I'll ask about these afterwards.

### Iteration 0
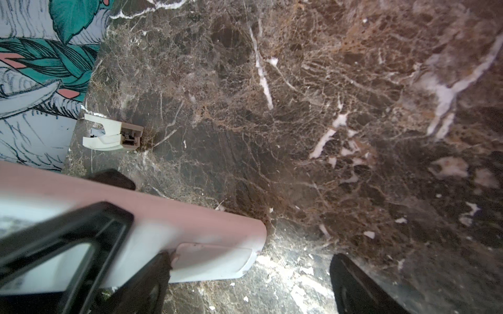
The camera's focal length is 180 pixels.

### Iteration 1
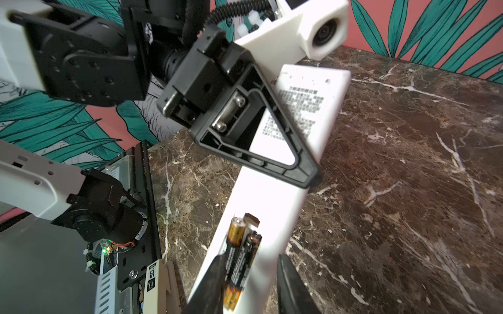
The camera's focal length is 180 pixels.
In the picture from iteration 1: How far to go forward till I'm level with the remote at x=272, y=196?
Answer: Approx. 3.1 centimetres.
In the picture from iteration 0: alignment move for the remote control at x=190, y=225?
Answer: 3.1 centimetres left; 1.5 centimetres up.
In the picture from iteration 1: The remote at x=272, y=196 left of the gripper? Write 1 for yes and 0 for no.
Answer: 0
